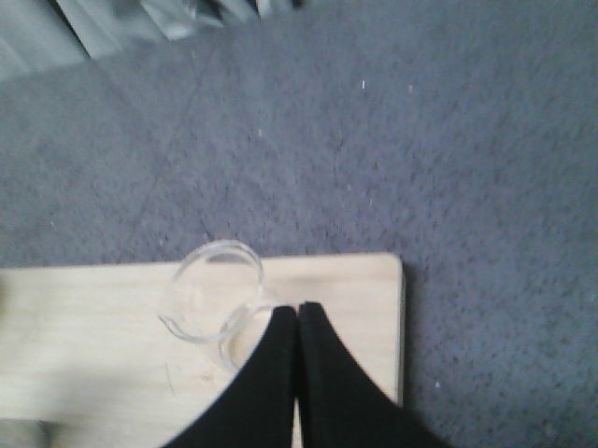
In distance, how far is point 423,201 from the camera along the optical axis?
0.29m

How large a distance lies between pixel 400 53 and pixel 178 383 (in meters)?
0.32

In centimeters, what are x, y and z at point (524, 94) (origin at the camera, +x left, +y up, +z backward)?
(-15.6, 8.4, -32.3)

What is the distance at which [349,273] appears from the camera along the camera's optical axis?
10.02 inches

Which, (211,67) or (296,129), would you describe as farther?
(211,67)

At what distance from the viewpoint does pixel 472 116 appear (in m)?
0.33

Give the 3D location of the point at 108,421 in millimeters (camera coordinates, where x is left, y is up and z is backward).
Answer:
(104, -112, -248)

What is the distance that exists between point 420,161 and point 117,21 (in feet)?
1.41

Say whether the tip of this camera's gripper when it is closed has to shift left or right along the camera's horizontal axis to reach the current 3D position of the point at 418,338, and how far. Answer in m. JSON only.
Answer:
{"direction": "right", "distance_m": 0.060}

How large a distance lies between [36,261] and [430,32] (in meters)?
0.39

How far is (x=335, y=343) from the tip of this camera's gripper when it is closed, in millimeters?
26

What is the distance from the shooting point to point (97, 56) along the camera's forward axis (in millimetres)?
604

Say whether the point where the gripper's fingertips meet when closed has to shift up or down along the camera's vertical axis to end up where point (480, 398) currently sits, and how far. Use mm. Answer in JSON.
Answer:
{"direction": "down", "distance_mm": 53}

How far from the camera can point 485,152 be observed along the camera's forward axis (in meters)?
0.30

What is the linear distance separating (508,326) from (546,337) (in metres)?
0.02

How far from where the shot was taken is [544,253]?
0.808 ft

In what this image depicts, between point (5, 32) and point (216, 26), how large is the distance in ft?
0.95

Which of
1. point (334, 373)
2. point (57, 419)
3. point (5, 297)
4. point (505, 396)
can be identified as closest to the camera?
point (334, 373)

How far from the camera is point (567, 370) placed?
8.22 inches

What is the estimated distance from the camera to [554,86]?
0.32 metres

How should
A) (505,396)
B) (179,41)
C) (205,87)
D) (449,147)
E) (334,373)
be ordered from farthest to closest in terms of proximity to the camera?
(179,41)
(205,87)
(449,147)
(505,396)
(334,373)

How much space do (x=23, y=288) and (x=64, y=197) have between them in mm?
118

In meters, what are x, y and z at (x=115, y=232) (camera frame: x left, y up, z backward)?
(0.152, -0.015, -0.374)

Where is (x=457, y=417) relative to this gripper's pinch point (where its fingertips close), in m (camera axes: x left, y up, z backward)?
(-0.070, -0.062, -0.094)

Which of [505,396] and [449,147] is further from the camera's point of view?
[449,147]

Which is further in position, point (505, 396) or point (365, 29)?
point (365, 29)

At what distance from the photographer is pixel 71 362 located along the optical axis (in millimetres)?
281
